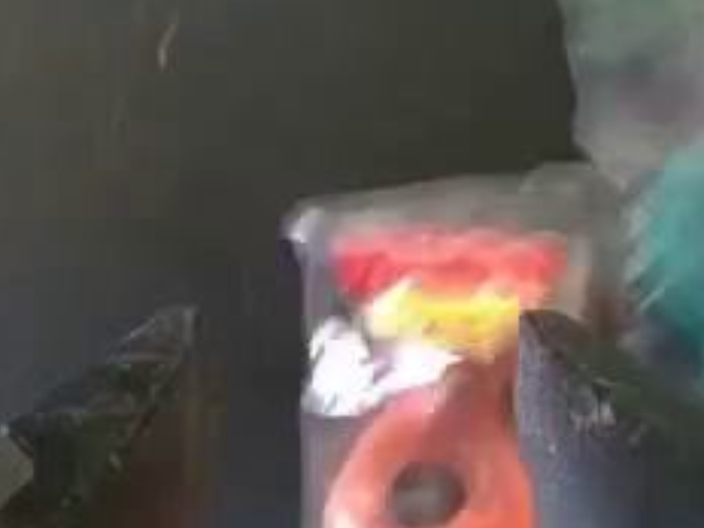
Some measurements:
What's the depth of pixel column 125, row 153 in this frame?

12.0 centimetres

Pixel column 171, row 514 vs pixel column 414, row 399, which is nearer the lens?

pixel column 171, row 514

When you look at this photo, can you tell me which of the two, pixel column 547, row 526 or pixel column 107, row 110, is positioned farther away from the camera that took it?

pixel column 107, row 110

For this image, determine the depth of pixel column 71, row 274.

12.0 centimetres

How far is it from pixel column 71, row 274 over to pixel column 125, row 153?

1.6 centimetres

